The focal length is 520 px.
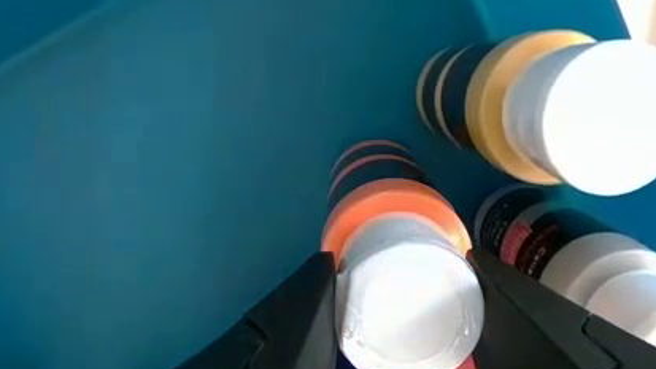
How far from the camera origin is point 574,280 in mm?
120

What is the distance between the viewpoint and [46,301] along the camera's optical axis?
20.0 cm

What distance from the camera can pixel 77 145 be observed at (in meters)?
0.19

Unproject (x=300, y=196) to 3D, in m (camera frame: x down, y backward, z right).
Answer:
(0.004, -0.193, -0.010)

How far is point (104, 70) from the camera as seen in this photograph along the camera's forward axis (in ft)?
0.59

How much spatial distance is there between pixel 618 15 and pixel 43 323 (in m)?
0.21

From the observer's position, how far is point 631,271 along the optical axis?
0.11 metres

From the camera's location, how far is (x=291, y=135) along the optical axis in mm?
188

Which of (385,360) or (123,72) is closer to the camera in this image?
(385,360)

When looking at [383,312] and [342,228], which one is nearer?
[383,312]

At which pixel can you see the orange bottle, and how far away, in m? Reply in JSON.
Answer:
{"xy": [389, 210], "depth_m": 0.110}

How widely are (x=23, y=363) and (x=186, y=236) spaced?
3.25 inches

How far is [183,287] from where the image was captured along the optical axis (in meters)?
0.20

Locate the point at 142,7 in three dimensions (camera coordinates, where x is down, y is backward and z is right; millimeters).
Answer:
(-59, -177, -61)

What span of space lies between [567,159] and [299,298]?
5.2 cm

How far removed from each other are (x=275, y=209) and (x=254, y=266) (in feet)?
0.08

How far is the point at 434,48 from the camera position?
0.18 m

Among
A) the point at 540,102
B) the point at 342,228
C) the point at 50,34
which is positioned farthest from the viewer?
the point at 50,34
